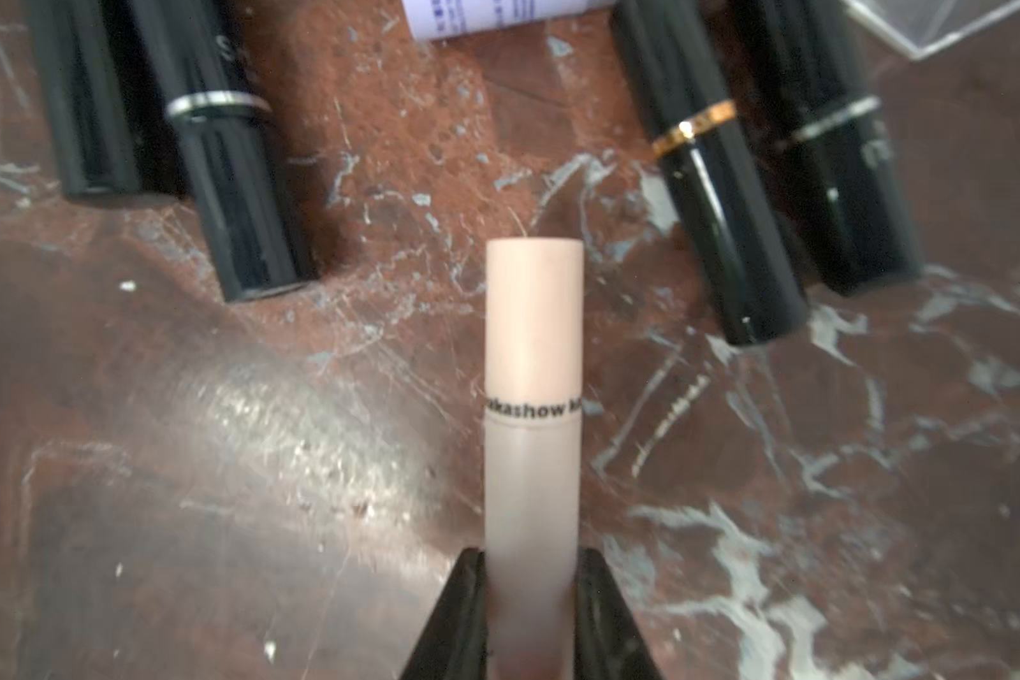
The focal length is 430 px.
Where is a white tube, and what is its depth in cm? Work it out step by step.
Location: (535, 267)
Opposite edges: (485, 467), (579, 468)
Size in pixels = √((579 - 485)² + (468 - 467)²) = 94 px
Real size ≈ 1.7 cm
Depth = focal length × real size / size in pixels = 430 × 1.7 / 94 = 7.8 cm
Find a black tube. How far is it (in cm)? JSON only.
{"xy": [688, 111], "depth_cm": 9.2}
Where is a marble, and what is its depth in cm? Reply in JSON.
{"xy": [870, 506], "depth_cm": 12.0}
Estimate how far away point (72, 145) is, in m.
0.090
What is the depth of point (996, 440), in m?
0.120
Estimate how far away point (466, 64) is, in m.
0.107
